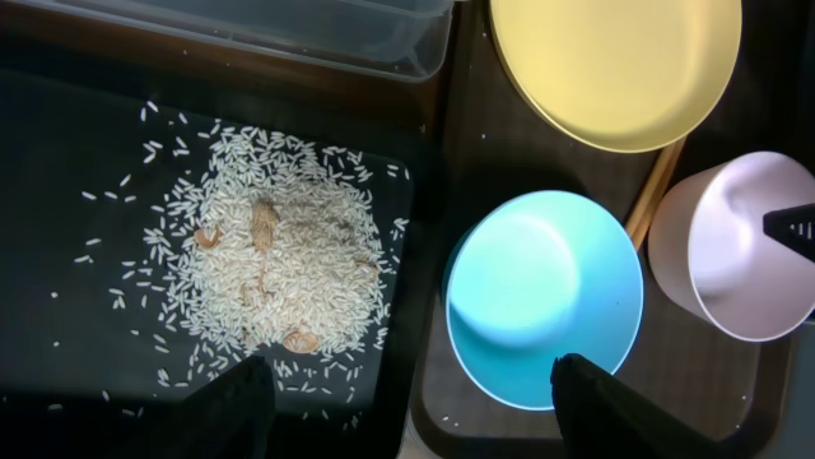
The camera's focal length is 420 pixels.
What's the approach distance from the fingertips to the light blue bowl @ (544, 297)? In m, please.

about 0.151 metres

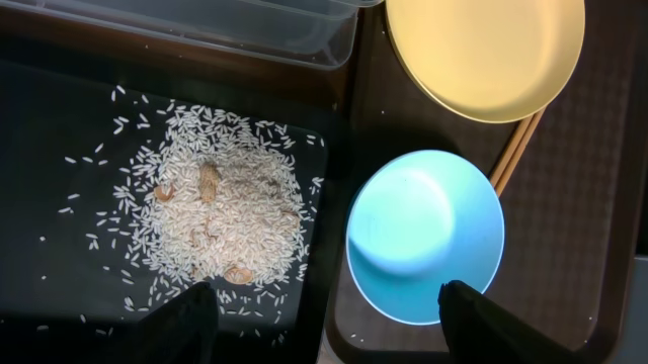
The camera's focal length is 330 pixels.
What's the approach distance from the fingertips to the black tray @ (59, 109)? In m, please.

about 0.137 metres

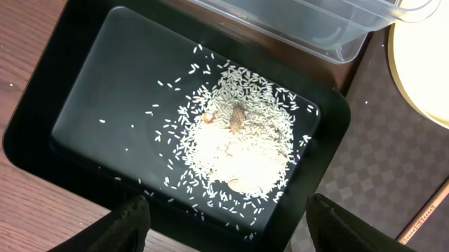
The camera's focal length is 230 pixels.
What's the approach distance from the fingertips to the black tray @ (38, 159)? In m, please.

about 0.110 metres

